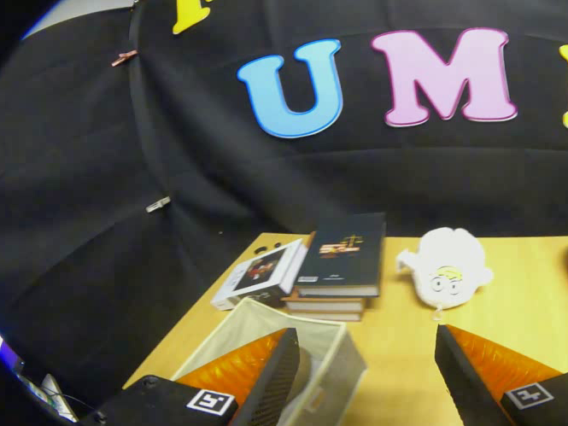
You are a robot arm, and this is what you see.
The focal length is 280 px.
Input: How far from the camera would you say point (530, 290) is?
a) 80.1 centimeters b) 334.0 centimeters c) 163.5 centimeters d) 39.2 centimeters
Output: d)
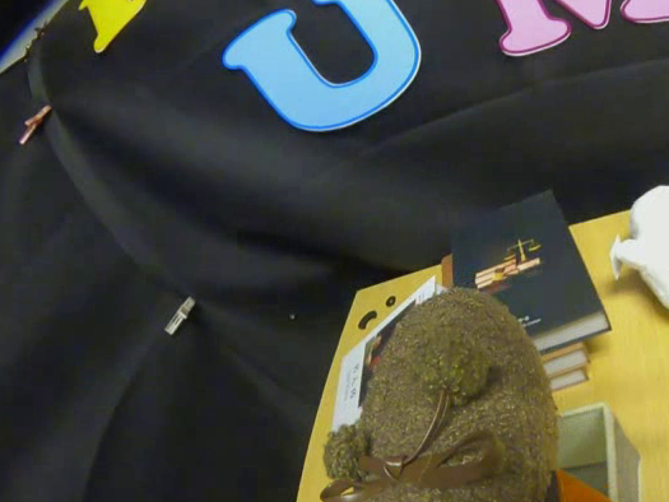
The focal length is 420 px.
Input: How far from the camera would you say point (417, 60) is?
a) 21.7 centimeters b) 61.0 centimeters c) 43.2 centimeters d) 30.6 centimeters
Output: b)
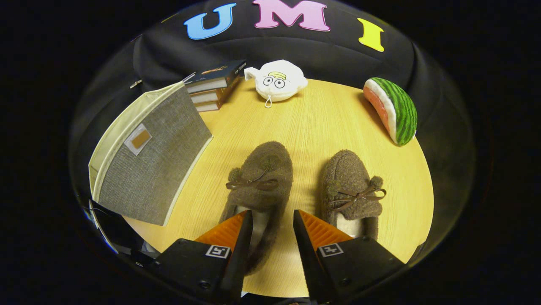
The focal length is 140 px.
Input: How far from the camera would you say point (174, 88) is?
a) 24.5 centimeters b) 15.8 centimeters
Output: b)
